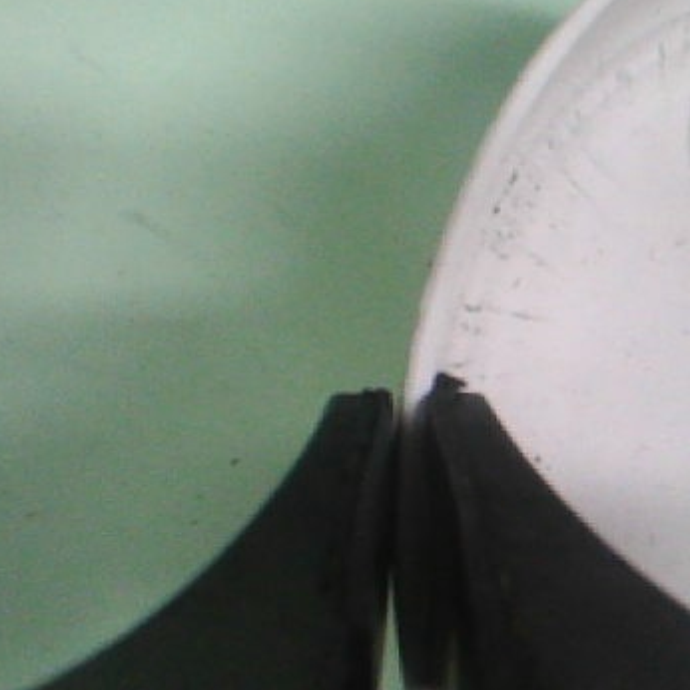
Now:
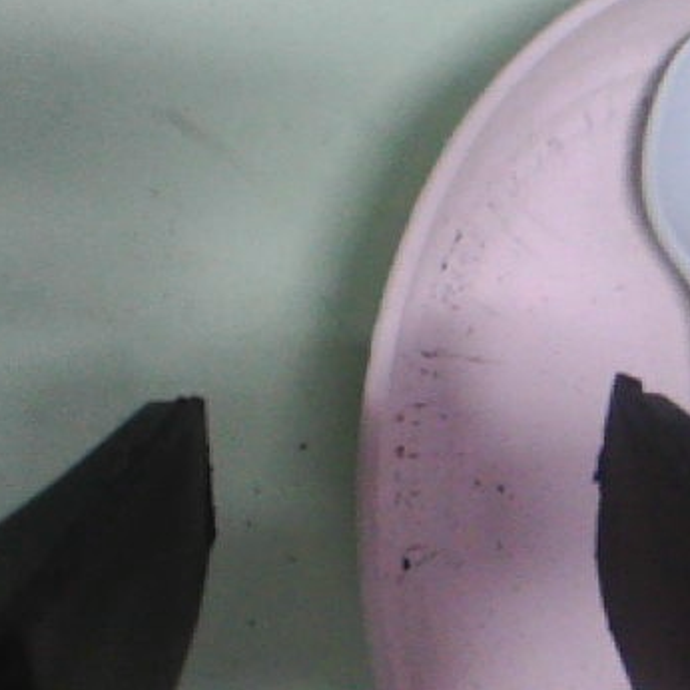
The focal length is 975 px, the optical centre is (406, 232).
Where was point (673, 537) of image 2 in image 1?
on the gripper
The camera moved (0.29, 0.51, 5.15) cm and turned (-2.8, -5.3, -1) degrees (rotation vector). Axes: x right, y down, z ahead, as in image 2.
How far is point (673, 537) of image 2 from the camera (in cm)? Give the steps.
In image 1: it moves with the camera, so can't triangulate
Depth ≈ 9.7 cm
